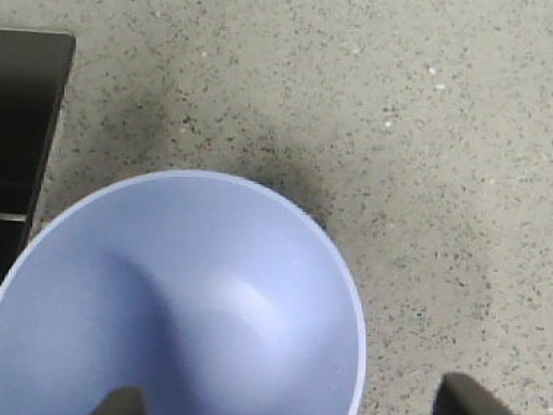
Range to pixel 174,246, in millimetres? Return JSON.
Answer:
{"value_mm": 334}
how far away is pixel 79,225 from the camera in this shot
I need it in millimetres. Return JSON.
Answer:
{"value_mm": 301}
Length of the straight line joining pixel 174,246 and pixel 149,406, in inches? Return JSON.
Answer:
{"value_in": 2.9}
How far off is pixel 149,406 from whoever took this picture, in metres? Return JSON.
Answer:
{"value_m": 0.326}
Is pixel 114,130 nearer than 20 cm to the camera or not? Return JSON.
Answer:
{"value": false}
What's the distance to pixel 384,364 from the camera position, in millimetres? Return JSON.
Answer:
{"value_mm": 335}
